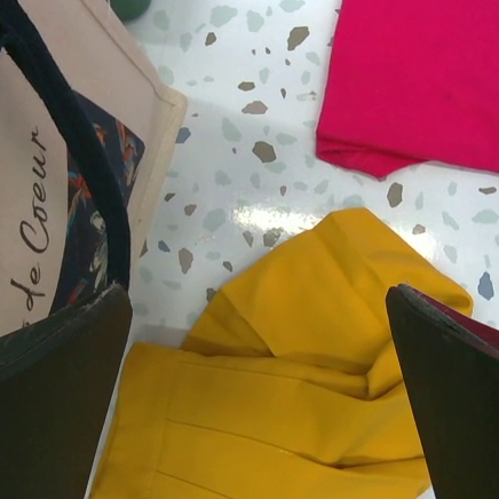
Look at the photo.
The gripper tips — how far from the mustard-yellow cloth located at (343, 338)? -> Around 0.198 meters
